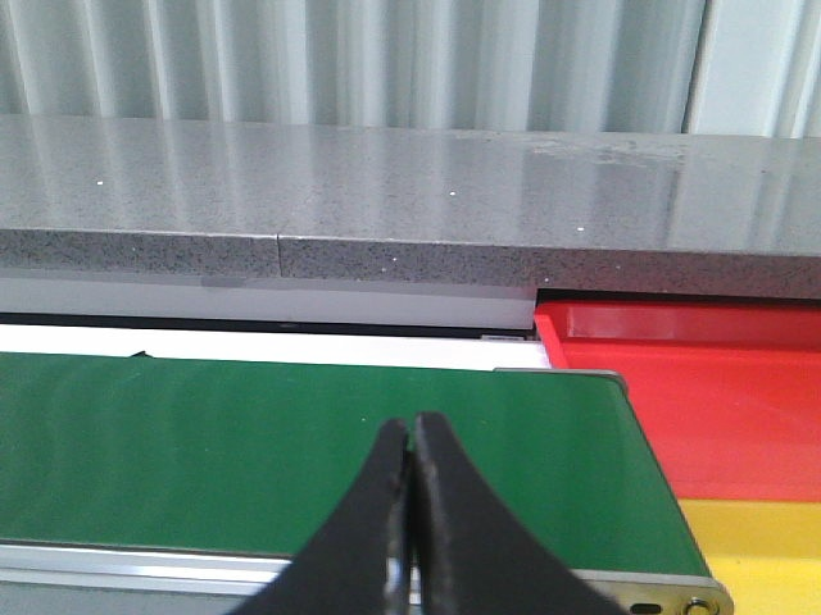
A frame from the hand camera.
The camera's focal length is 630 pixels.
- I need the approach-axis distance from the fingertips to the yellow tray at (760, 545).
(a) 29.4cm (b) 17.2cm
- b
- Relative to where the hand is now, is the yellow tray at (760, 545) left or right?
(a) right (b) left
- a
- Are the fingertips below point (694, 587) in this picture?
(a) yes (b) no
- b
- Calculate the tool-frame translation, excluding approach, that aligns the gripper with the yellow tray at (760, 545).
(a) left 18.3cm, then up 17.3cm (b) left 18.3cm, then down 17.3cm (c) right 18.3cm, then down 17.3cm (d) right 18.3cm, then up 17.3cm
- c
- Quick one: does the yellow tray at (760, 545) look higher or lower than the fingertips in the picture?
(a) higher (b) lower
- b
